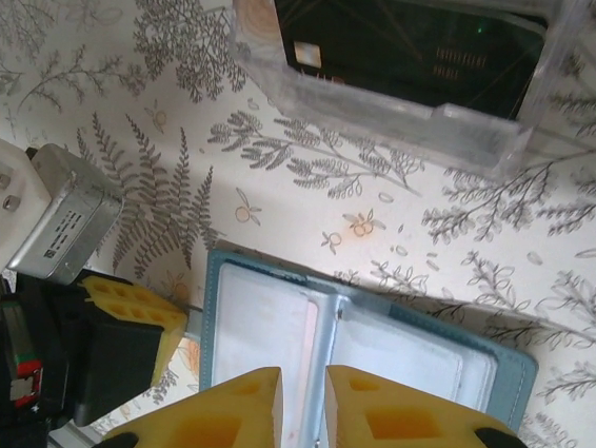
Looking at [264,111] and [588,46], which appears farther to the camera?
[264,111]

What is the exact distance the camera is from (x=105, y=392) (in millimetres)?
192

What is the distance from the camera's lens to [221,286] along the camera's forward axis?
21.7 centimetres

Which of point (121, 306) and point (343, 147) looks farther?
point (121, 306)

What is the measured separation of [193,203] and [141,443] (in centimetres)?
17.6

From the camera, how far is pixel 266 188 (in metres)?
0.203

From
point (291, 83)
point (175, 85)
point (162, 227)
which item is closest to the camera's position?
point (291, 83)

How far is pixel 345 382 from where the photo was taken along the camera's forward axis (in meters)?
0.080

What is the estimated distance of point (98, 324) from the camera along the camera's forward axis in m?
0.177

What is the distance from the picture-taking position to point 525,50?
0.108 meters

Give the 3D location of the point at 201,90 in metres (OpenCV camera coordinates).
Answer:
(-0.050, -0.069, 0.212)

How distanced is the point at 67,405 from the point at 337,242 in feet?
0.478

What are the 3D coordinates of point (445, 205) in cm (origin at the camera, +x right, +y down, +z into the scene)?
(5.9, -0.8, 16.5)

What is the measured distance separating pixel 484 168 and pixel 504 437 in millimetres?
116

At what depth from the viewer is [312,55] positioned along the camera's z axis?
15.1 centimetres

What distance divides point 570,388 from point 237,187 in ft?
0.549

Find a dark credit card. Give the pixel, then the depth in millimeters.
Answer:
(412,49), 126 millimeters

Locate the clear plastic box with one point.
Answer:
[380,112]

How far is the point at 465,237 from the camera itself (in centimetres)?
16.3
